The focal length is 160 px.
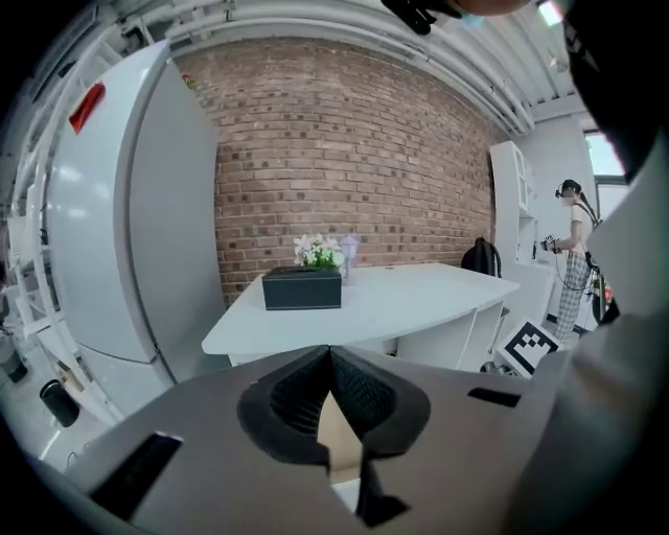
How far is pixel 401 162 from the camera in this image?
86.3cm

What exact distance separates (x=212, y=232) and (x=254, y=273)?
0.963 ft

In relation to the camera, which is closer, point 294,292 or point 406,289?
point 294,292

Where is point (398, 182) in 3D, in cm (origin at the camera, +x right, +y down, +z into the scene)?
(42.5, -52.7, 88.4)

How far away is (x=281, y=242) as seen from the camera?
80.5cm

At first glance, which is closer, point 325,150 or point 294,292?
point 294,292

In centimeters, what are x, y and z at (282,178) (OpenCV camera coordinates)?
(-24.8, -45.6, 74.2)

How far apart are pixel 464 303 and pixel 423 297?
0.132m

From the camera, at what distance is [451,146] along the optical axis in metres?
0.925

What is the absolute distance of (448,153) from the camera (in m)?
0.931

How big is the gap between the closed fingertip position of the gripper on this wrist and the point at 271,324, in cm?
28.5

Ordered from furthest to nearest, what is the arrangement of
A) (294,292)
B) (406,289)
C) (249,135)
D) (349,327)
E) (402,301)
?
(249,135) > (406,289) > (402,301) > (294,292) > (349,327)

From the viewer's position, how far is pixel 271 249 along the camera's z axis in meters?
0.798

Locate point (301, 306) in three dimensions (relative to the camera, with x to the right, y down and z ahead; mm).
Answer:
(-77, 106, 404)

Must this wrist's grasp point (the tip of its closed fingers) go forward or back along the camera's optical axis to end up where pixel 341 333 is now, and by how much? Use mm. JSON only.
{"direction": "forward", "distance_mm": 200}

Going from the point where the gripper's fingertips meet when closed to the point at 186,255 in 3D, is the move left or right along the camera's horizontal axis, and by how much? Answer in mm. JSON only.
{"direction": "left", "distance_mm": 503}

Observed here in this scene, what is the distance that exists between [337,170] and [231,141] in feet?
1.982

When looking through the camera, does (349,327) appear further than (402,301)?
No

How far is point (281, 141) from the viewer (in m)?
0.698

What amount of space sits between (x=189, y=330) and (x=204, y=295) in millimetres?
167

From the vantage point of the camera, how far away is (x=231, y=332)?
0.298 m

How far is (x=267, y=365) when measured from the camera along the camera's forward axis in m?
0.070

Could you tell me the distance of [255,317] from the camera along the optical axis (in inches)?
14.48

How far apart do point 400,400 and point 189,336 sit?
2.079 ft

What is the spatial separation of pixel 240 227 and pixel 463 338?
1178 mm

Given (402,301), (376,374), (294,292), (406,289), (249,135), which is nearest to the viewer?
(376,374)

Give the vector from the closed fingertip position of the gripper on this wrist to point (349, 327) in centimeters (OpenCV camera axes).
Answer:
(3.3, 8.0, 22.1)
